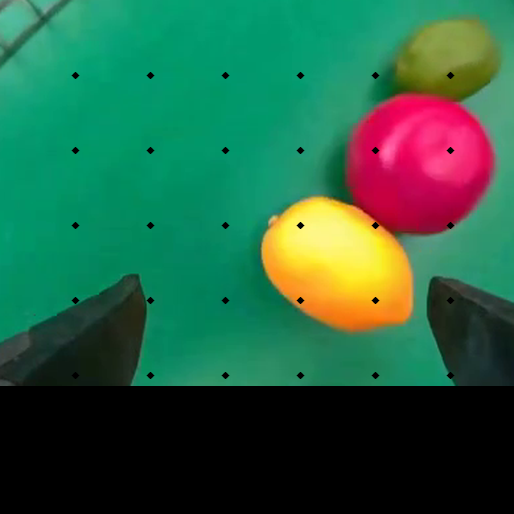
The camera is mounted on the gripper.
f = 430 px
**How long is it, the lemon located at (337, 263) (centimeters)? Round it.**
8 cm.

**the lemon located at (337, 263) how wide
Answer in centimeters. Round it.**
Just about 5 cm.

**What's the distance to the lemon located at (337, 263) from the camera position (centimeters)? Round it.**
The lemon located at (337, 263) sits about 18 cm away.

